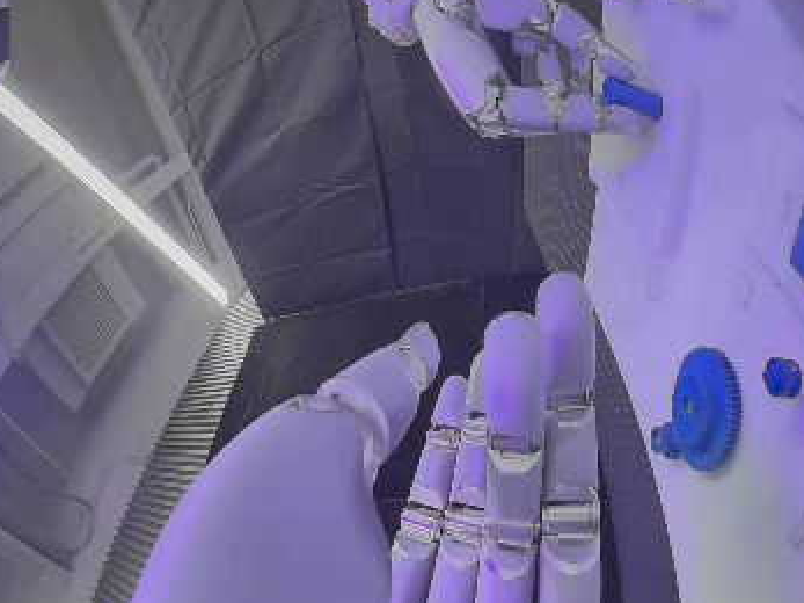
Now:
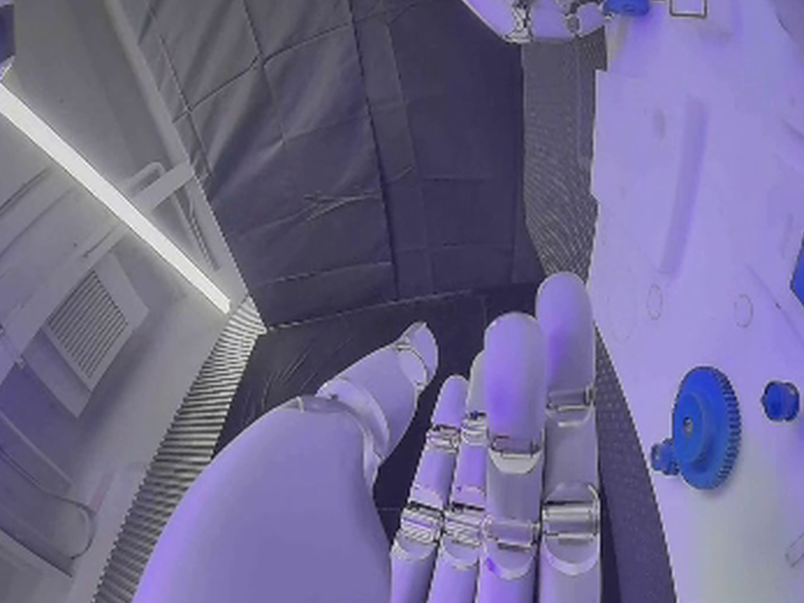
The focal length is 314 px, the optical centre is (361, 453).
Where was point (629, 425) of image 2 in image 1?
[628, 410]
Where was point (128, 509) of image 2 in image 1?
[127, 502]
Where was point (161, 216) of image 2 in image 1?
[157, 209]
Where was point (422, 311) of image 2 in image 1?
[421, 303]
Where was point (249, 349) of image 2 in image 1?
[246, 341]
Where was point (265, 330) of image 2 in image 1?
[263, 321]
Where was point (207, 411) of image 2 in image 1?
[205, 404]
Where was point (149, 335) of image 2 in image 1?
[147, 328]
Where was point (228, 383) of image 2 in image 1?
[225, 376]
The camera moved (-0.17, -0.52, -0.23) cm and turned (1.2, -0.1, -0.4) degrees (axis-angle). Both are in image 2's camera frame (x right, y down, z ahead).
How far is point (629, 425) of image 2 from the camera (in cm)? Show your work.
In image 1: (628, 410)
Lens distortion: too large to triangulate
Depth by eye ≈ 24.3 cm
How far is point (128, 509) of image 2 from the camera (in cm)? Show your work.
In image 1: (127, 502)
Lens distortion: too large to triangulate
Depth by eye ≈ 124.6 cm
